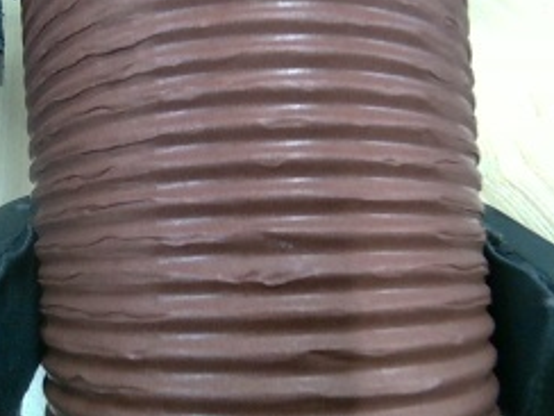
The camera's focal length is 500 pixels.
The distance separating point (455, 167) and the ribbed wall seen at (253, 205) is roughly 3.0 centimetres.
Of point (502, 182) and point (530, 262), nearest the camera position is point (530, 262).
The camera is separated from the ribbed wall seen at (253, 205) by 5.7 centimetres.
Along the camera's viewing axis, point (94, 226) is 6.1 centimetres out.
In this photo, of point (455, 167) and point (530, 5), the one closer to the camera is point (455, 167).
